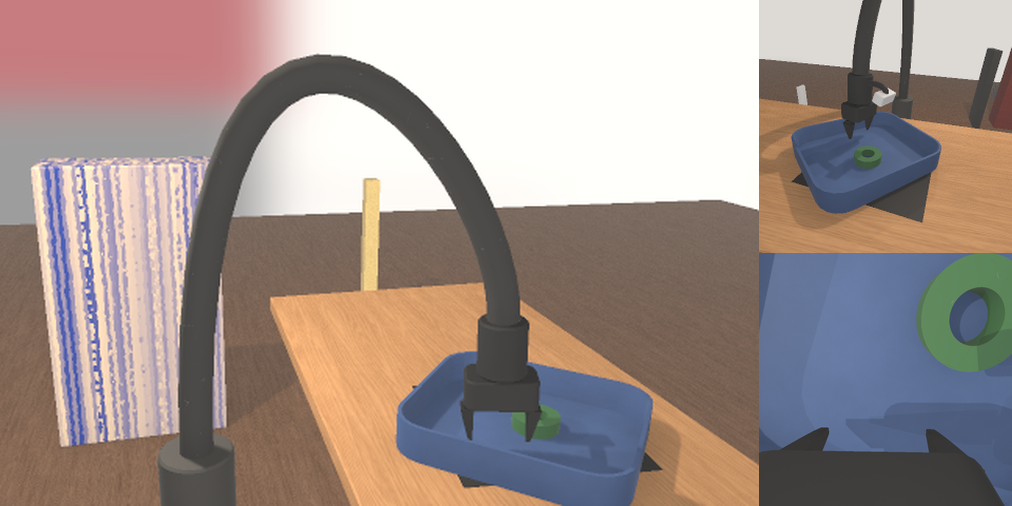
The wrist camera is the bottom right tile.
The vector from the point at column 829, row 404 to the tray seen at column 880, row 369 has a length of 47 millimetres.
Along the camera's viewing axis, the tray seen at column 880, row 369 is 134 millimetres out.
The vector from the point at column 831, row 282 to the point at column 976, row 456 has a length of 173 millimetres.
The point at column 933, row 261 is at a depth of 113 millimetres.
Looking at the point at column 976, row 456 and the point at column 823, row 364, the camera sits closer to the point at column 823, row 364.
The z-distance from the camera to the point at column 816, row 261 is 114 millimetres.
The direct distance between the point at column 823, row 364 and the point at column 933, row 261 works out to 97 millimetres.
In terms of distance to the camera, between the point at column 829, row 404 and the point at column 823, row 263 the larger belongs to the point at column 829, row 404.
